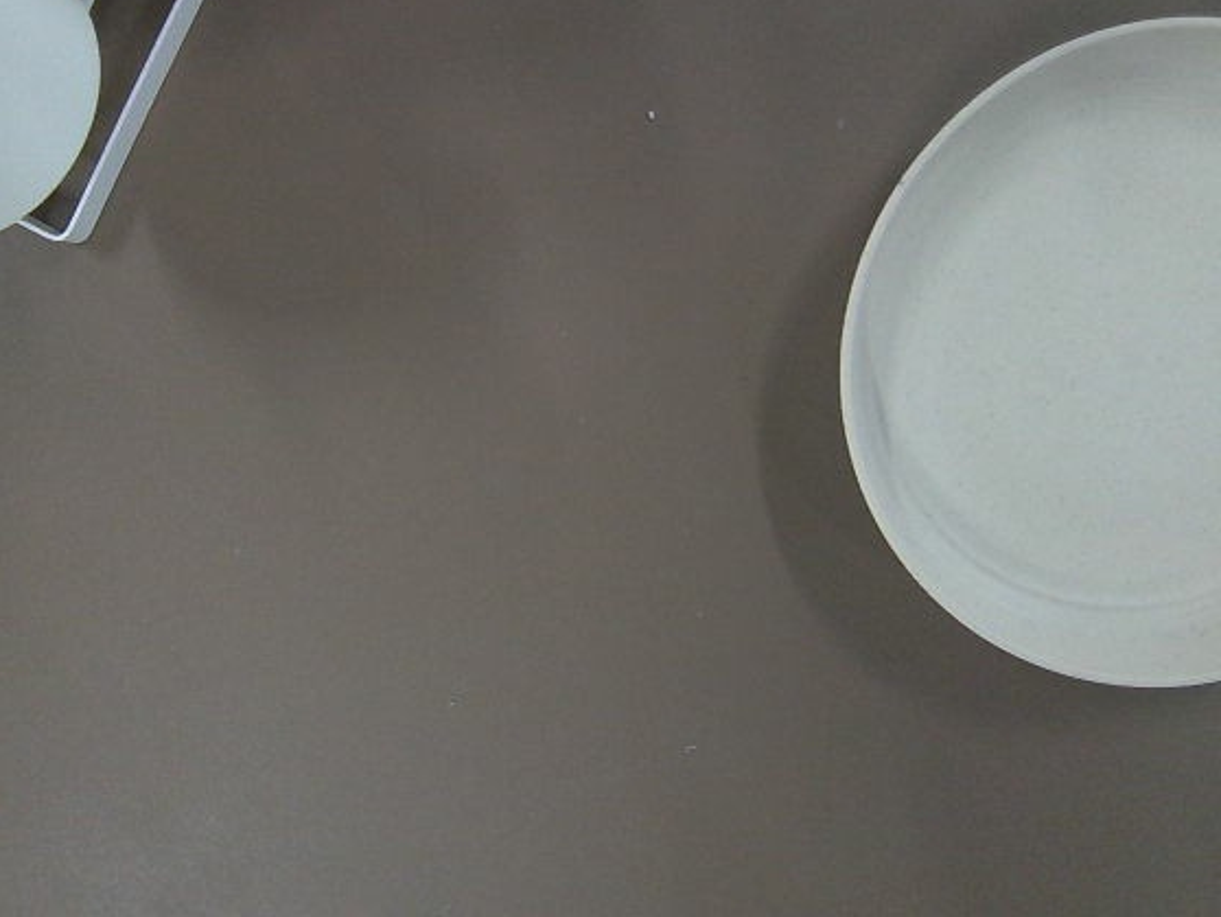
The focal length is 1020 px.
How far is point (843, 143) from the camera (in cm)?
33.4
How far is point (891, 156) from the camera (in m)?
0.334
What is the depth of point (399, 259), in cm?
33.9
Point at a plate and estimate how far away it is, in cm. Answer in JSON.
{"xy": [1071, 346], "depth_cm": 33.5}
